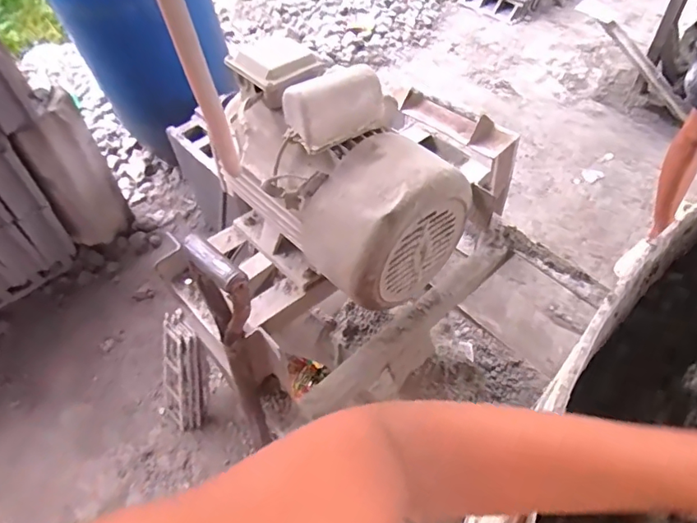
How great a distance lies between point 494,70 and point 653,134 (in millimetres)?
795

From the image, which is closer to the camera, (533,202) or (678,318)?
(678,318)

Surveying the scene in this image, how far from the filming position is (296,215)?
754mm

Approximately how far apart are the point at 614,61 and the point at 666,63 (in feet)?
1.458

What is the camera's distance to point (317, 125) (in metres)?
0.699

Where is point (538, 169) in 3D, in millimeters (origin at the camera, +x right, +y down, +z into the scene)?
(775, -373, 2016)

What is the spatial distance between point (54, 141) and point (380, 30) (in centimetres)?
182.2

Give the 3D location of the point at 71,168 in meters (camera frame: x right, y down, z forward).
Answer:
(-0.889, -0.300, 1.631)

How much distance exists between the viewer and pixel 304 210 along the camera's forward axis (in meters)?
0.739

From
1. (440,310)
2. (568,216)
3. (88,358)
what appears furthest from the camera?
(568,216)

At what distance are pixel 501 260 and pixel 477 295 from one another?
0.578 meters

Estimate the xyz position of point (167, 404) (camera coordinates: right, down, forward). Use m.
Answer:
(-0.535, 0.424, 1.495)

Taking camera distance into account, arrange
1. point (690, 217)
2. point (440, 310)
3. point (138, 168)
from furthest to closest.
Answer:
point (138, 168), point (440, 310), point (690, 217)

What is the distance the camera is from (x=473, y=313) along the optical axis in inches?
63.79

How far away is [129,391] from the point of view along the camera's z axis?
5.291 feet

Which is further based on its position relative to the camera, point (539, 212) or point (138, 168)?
point (138, 168)

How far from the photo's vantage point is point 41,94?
58.39 inches

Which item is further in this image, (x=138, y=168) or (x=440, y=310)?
(x=138, y=168)

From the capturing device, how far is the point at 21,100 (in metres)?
1.358

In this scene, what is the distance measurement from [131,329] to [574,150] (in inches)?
72.41

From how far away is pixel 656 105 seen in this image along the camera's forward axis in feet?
7.174

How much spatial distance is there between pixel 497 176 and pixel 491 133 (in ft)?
0.432

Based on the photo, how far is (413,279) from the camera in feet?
2.581
